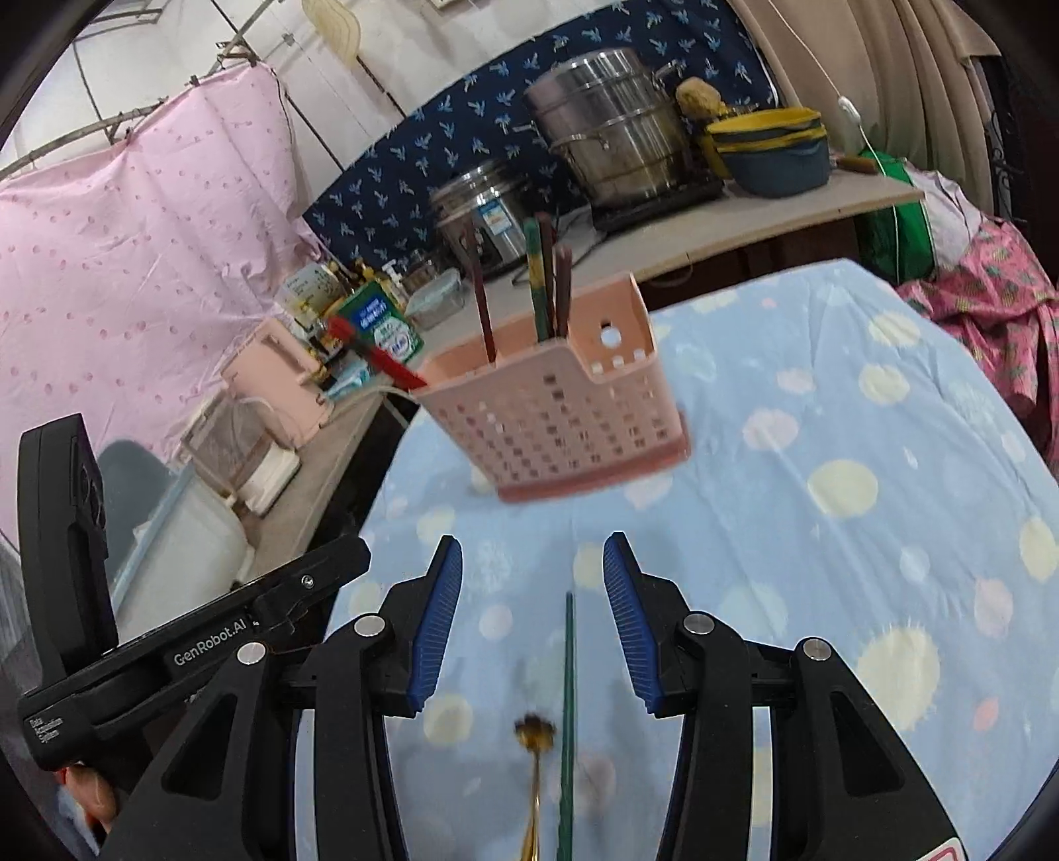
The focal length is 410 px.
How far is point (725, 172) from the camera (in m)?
0.698
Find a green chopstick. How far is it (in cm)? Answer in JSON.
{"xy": [531, 228], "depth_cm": 20.3}
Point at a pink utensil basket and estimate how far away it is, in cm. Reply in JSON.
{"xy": [579, 414], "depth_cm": 30.1}
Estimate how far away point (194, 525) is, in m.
0.426
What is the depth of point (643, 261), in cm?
59.1
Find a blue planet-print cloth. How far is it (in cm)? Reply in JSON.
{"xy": [862, 497], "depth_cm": 21.1}
